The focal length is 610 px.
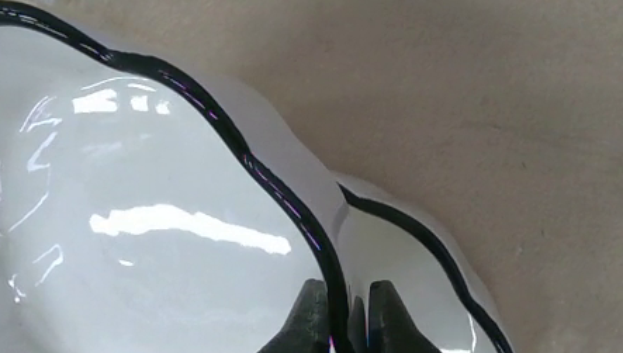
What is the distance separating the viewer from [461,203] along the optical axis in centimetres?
18.7

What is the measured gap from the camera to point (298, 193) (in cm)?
11.1

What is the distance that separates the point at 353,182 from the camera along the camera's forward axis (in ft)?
0.636

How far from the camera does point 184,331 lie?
17.0cm

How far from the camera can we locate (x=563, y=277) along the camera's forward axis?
7.00 inches

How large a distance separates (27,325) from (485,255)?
0.461 feet

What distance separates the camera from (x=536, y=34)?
6.70 inches

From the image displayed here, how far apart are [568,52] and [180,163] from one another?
109 mm

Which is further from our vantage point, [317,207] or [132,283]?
[132,283]

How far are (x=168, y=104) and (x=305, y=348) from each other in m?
0.075

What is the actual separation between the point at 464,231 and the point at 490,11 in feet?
0.215

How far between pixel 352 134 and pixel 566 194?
0.225 feet

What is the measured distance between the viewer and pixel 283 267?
153 mm

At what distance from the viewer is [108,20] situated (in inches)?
9.08

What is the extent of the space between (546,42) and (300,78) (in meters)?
0.077

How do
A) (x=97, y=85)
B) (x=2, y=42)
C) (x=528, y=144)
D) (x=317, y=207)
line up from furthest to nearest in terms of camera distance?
(x=528, y=144), (x=97, y=85), (x=2, y=42), (x=317, y=207)

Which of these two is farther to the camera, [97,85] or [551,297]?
[551,297]

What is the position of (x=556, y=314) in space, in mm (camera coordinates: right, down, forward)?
(76, 43, 181)

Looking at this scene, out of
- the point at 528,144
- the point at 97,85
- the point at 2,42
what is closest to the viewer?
the point at 2,42

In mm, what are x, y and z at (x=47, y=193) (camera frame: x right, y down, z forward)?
(-71, 5, 171)

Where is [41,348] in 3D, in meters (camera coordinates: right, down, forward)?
(-0.080, 0.052, 0.185)

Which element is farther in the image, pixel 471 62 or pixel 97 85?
pixel 471 62

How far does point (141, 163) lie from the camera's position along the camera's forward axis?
15.8 cm
